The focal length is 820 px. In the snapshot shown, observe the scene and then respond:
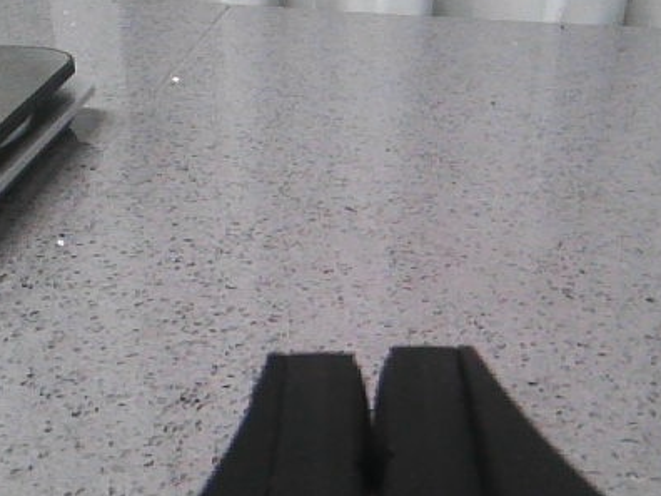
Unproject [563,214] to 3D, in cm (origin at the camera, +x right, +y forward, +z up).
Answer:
(10.4, 36.3, 1.5)

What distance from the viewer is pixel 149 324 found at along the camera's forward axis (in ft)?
0.925

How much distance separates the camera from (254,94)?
0.488 metres

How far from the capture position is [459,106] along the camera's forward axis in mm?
484

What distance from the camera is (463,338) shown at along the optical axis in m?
0.281

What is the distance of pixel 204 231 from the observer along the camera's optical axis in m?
0.340

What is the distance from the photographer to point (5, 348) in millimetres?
269

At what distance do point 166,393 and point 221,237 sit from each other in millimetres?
96

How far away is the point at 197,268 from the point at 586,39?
438 mm

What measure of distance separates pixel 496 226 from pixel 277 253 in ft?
0.316

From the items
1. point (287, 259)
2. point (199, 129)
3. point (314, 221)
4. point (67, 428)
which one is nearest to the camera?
point (67, 428)

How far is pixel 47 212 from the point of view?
1.142 feet

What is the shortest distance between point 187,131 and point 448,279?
7.32 inches

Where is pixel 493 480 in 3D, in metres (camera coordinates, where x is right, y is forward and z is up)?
(0.016, 0.080, -0.022)

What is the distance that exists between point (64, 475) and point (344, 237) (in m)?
0.152

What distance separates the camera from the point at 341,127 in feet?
1.467

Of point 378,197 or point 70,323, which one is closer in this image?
point 70,323

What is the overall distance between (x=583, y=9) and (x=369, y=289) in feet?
1.536

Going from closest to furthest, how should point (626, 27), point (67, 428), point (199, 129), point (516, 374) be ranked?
point (67, 428) → point (516, 374) → point (199, 129) → point (626, 27)

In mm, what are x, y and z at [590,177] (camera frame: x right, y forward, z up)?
(128, 401, 34)

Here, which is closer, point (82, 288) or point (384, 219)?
point (82, 288)

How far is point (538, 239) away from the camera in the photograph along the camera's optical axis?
1.124 ft

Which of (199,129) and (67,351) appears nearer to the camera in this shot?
(67,351)
